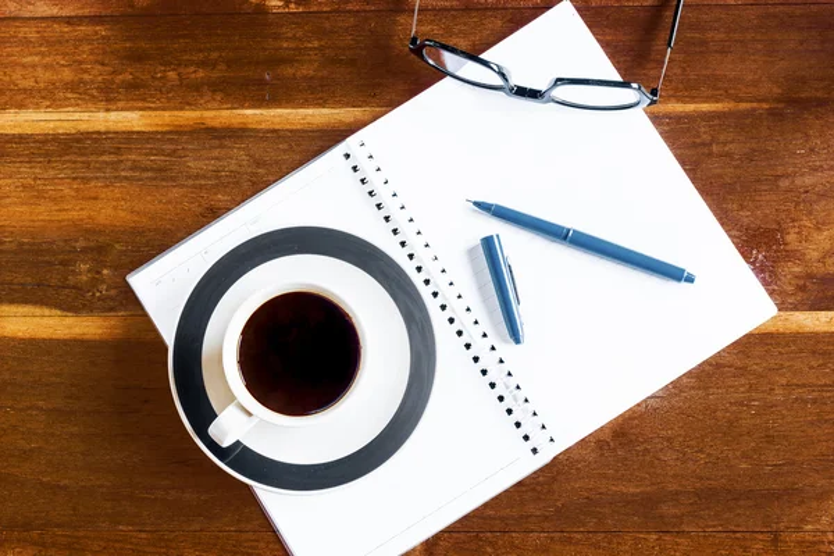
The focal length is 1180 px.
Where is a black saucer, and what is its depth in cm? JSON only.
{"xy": [203, 316], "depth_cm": 64.3}
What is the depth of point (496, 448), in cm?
67.3
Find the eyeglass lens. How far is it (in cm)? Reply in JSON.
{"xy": [595, 96], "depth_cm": 69.2}
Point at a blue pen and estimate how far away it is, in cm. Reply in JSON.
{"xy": [587, 243], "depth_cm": 67.7}
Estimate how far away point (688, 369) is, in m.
0.69
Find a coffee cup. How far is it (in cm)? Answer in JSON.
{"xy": [289, 359], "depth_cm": 63.5}
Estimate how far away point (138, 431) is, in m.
0.70
